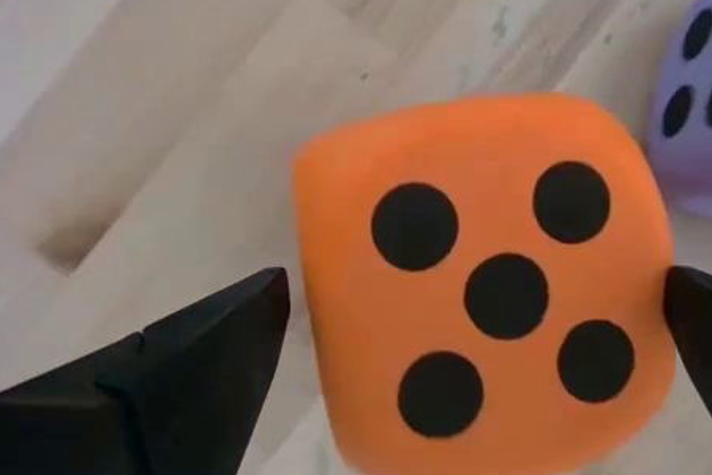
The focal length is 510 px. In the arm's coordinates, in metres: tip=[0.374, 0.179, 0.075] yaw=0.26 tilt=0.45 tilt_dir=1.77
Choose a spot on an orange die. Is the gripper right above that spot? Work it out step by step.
Orange die: pixel (485, 294)
Where the gripper would land: (476, 289)
Gap right in the picture ≈ 0.001 m
Gap up in the picture ≈ 0.000 m
Picture right, in the arm's axes = (cos(yaw), sin(yaw)) = (cos(0.26), sin(0.26)) = (0.966, 0.257)
Picture up, in the arm's axes = (-sin(yaw), cos(yaw)) = (-0.257, 0.966)
Move = gap right · picture right + gap up · picture up = 0.001 · (0.966, 0.257) + 0.000 · (-0.257, 0.966) = (0.001, 0.000) m
New position = tip + move = (0.374, 0.179) + (0.001, 0.000) = (0.375, 0.179) m
Distance to move = √(0.001² + 0.000²) = 0.001 m
Lined up (within 0.02 m)? 0.001 < 0.02, so yes
